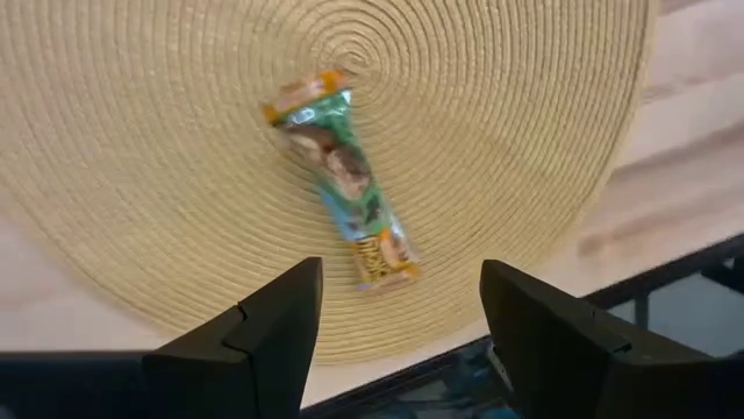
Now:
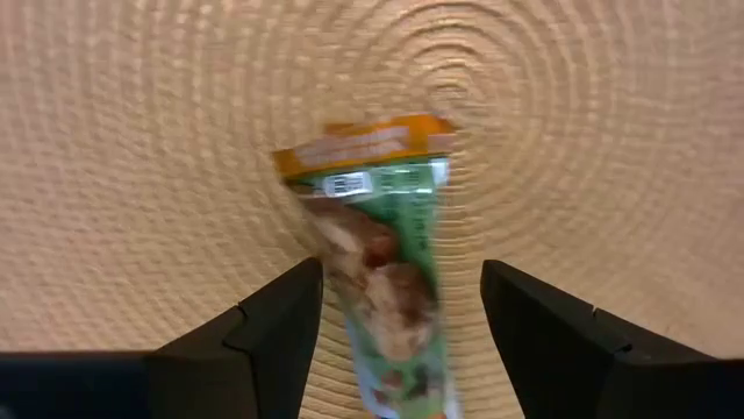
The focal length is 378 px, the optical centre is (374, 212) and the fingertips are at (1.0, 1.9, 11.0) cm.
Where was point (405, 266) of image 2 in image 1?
[344, 148]
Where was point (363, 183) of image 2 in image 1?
[310, 113]
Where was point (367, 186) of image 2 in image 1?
[313, 114]
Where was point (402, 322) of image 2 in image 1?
[352, 178]
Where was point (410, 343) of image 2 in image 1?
[360, 189]
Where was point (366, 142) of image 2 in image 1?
[305, 91]
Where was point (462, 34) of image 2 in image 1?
[346, 16]
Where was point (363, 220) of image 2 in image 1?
[315, 130]
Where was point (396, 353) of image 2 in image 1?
[353, 196]
